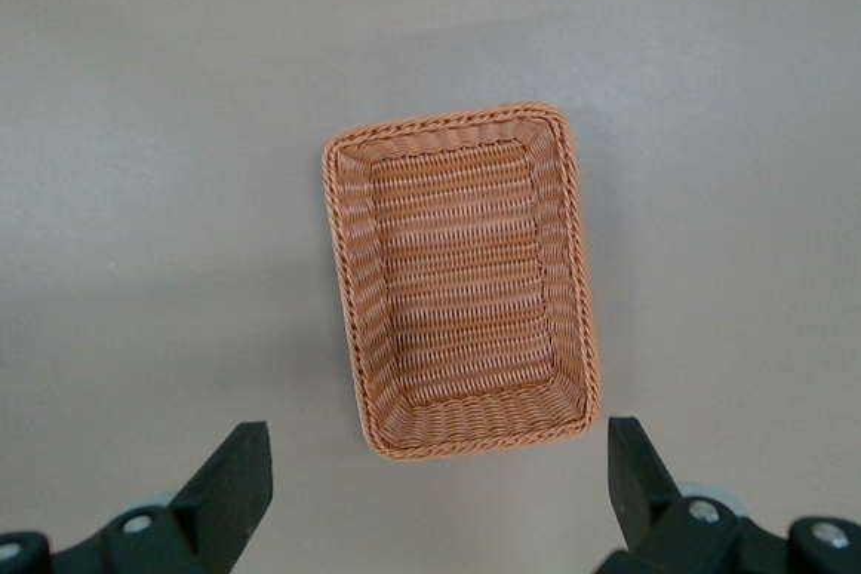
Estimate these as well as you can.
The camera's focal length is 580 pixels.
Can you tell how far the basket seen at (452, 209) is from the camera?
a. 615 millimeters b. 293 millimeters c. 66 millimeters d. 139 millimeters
a
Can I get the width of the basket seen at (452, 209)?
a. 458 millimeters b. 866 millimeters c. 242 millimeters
c
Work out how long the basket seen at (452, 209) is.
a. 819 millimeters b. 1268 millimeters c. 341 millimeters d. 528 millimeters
c
